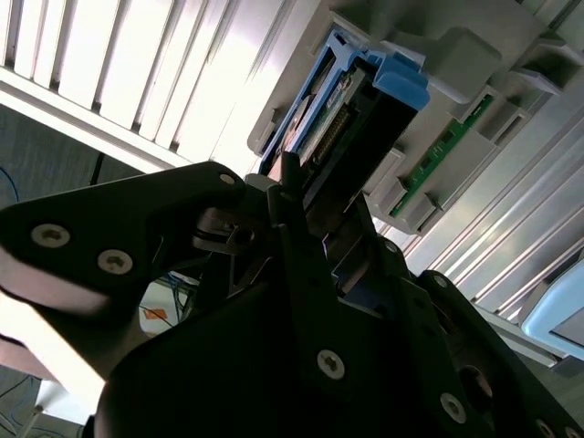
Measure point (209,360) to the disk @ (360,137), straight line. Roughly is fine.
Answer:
About 9 cm apart.
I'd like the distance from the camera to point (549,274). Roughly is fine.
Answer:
The camera is 42 cm from point (549,274).
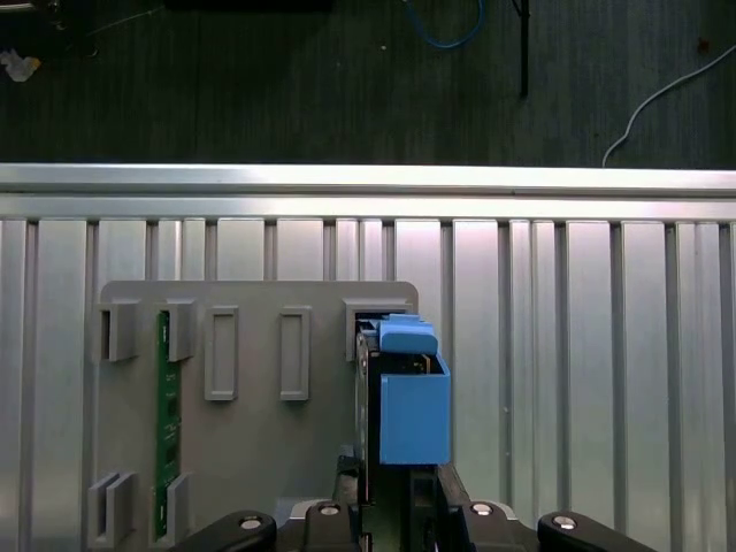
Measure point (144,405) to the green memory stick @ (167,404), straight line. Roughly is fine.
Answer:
About 3 cm apart.
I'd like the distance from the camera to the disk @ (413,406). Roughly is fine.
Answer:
The camera is 13 cm from the disk @ (413,406).
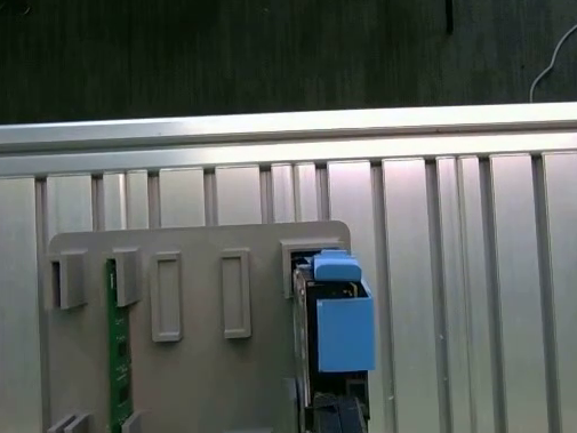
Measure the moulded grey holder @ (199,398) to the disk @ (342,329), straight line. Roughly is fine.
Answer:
About 19 cm apart.
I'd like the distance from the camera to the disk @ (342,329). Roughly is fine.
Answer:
The camera is 16 cm from the disk @ (342,329).
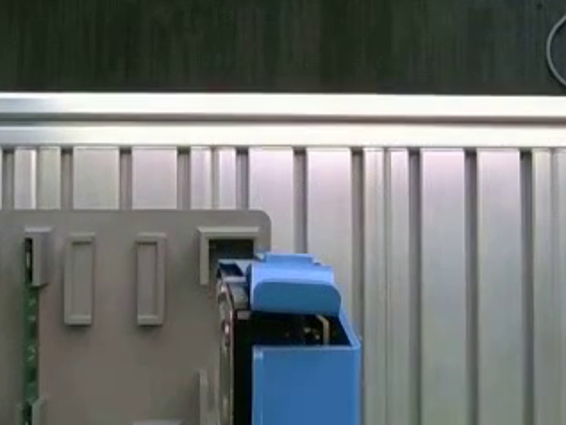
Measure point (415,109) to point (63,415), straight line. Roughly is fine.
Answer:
About 31 cm apart.
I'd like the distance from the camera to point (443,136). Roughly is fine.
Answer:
The camera is 50 cm from point (443,136).
